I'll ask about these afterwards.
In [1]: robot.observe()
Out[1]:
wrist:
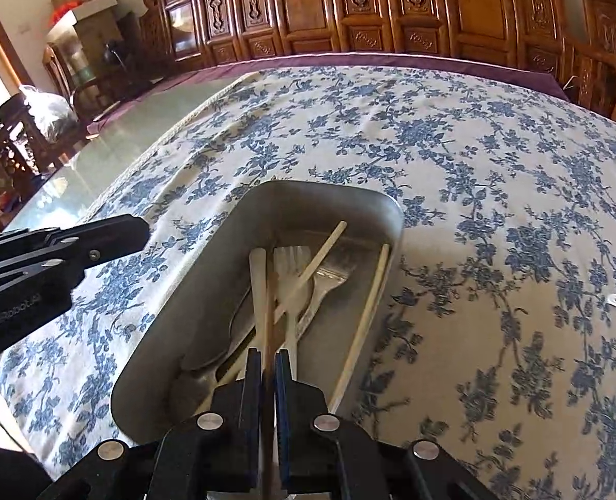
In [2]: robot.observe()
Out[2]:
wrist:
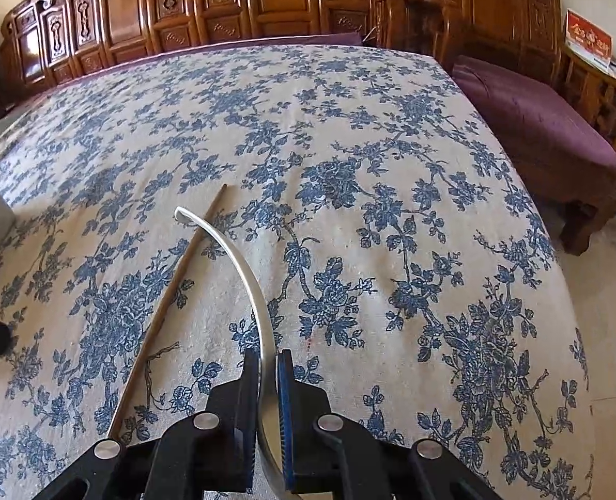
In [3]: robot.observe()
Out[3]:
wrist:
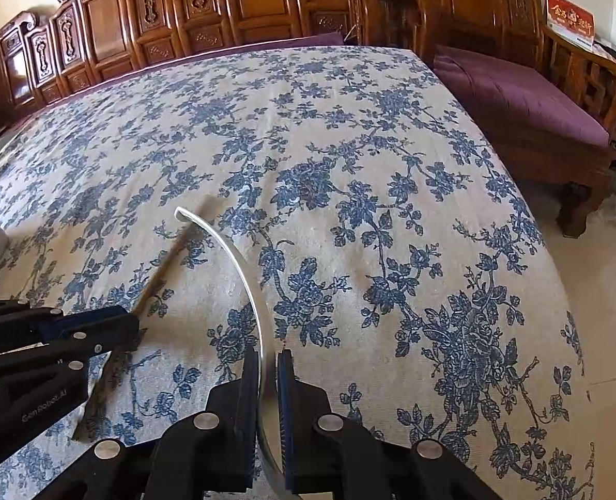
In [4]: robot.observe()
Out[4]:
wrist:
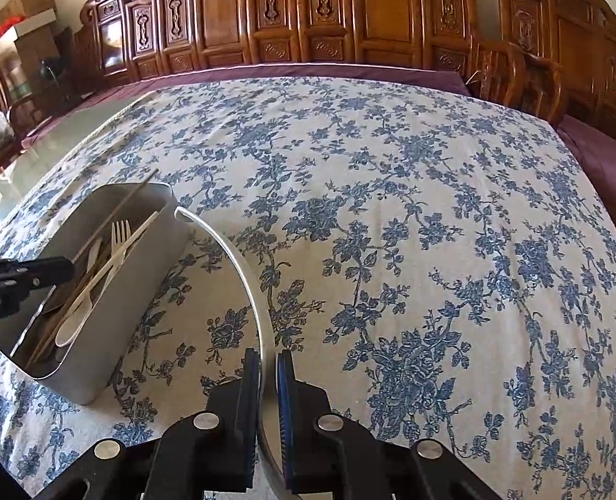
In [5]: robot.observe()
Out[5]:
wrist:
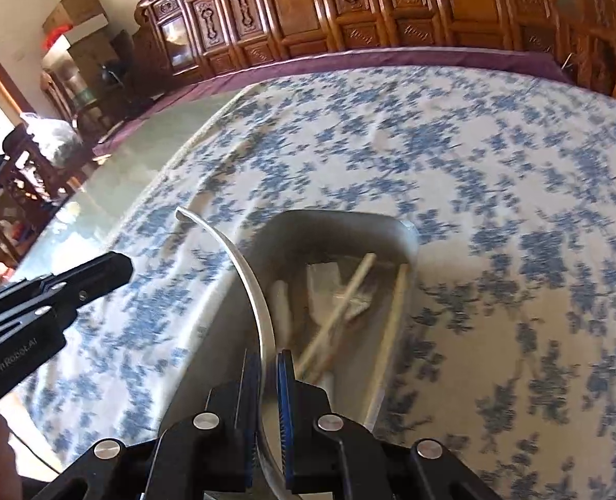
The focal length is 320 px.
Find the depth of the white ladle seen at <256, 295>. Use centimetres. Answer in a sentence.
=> The distance from the camera to the white ladle seen at <256, 295> is 14.9 cm.
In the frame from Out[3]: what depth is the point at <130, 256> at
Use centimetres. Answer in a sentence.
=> The camera is separated from the point at <130, 256> by 21.8 cm.
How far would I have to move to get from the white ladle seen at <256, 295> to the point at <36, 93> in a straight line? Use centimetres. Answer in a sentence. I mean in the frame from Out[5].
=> The point at <36, 93> lies at a distance from the white ladle seen at <256, 295> of about 226.9 cm.
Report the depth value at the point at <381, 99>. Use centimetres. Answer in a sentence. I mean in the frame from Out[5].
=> The point at <381, 99> appears at a camera distance of 46.7 cm.
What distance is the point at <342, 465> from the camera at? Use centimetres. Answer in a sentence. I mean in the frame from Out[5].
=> Measured from the camera, the point at <342, 465> is 6.2 cm away.
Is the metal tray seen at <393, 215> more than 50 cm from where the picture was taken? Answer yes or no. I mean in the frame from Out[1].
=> no
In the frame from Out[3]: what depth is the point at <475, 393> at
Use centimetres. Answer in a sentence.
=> The point at <475, 393> lies at roughly 14.1 cm from the camera.
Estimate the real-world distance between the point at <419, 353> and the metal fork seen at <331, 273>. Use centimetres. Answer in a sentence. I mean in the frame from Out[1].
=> A straight line from the point at <419, 353> to the metal fork seen at <331, 273> would be 8.2 cm long.
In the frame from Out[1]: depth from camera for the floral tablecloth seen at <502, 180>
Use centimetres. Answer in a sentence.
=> The estimated depth of the floral tablecloth seen at <502, 180> from the camera is 28.6 cm.
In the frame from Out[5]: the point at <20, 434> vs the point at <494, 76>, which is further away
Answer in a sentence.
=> Comparing how far the point at <20, 434> and the point at <494, 76> are from the camera, the farther is the point at <494, 76>.
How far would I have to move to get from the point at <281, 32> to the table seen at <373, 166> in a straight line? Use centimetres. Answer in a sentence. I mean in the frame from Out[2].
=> The distance of the point at <281, 32> from the table seen at <373, 166> is about 108.5 cm.
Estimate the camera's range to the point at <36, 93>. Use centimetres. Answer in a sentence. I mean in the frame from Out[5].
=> Relative to the camera, the point at <36, 93> sits at a depth of 128.5 cm.
